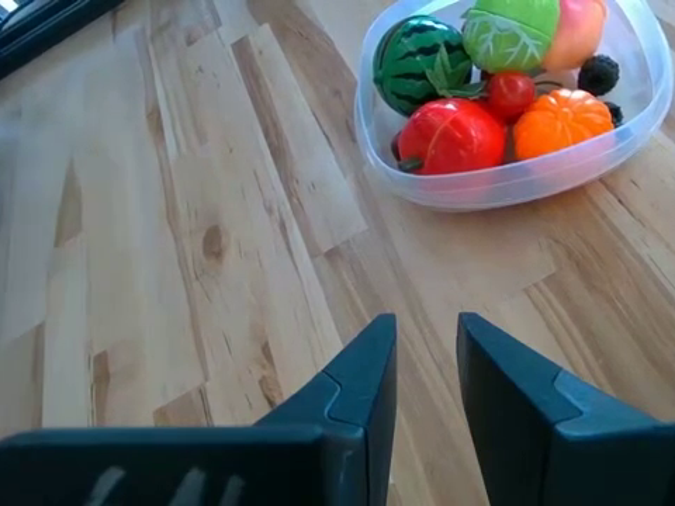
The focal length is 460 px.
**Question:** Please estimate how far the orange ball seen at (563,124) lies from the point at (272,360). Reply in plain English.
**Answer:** Around 221 millimeters, point to point.

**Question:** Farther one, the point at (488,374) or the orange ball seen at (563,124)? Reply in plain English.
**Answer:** Looks like the orange ball seen at (563,124).

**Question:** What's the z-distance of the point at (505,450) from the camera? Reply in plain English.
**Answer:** The camera is 72 millimeters from the point at (505,450).

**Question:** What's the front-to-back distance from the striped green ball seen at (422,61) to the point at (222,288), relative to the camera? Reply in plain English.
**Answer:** The point at (222,288) is 57 millimeters farther back.

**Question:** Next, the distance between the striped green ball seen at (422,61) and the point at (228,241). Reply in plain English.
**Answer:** roughly 186 millimeters

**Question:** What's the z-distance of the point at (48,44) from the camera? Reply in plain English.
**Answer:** The camera is 679 millimeters from the point at (48,44).

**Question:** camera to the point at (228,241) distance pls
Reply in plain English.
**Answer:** It's 348 millimeters away.

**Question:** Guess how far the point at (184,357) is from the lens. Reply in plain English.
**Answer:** I'd say 315 millimeters.

